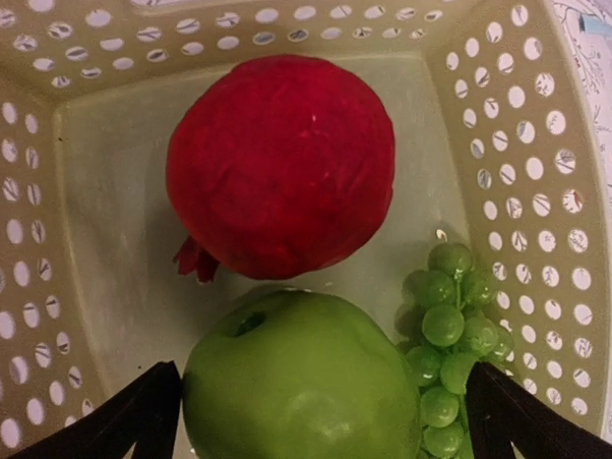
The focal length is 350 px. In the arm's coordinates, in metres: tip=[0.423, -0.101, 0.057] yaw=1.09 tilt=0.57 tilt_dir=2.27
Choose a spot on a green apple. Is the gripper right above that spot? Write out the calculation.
Green apple: at (297, 377)
Where the gripper would land: (323, 385)
Error right in the picture ~ -0.011 m
Error up in the picture ~ 0.010 m
Picture right, in the arm's axes = (cos(yaw), sin(yaw)) = (cos(1.09), sin(1.09)) = (0.462, 0.887)
Picture up, in the arm's axes = (-sin(yaw), cos(yaw)) = (-0.887, 0.462)
Move = error right * picture right + error up * picture up = -0.011 * (0.462, 0.887) + 0.010 * (-0.887, 0.462) = (-0.014, -0.005) m
Goal = tip + move = (0.423, -0.101) + (-0.014, -0.005) = (0.409, -0.106) m
Distance to move = sqrt((-0.014)**2 + (-0.005)**2) = 0.015 m
Lined up (within 0.02 m)? 0.015 < 0.02, so yes
